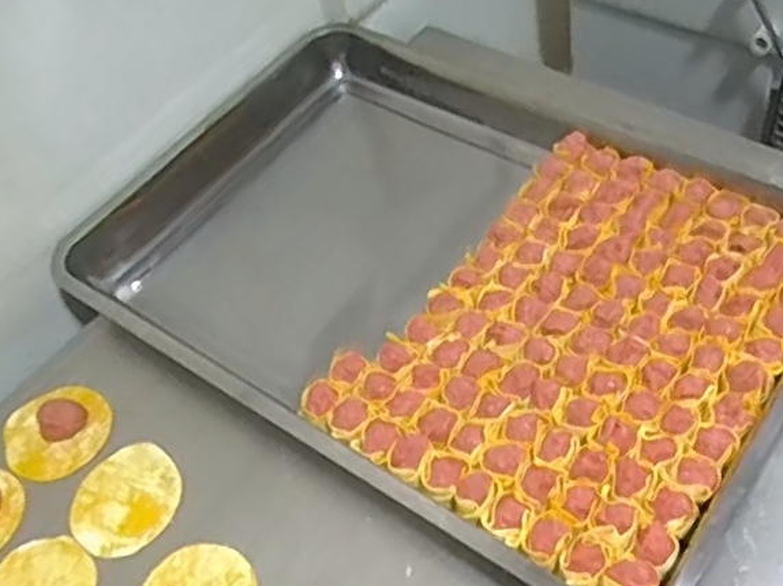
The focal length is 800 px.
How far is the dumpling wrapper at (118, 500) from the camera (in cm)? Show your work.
Opposite edges: (170, 456), (81, 546)
True size ≈ 9.5 cm
Size in the image = √((170 − 81)² + (546 − 456)²) = 127 px
Distance = focal length × true size ÷ size in the image = 800 × 9.5 ÷ 127 = 59.8 cm
